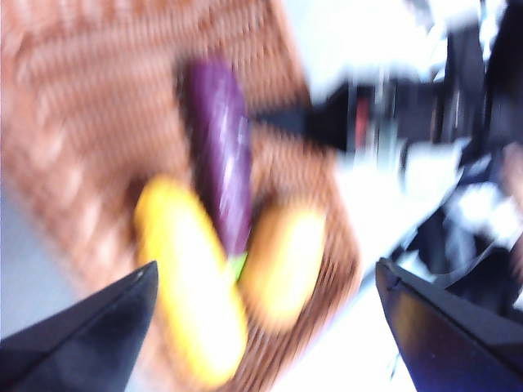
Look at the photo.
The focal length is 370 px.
Operator: tool tip to the corn at (192,303), in tool frame
Use centimetres. Roughly is fine. Say it as you would aloud.
Robot: Five centimetres left, eight centimetres down, nine centimetres forward.
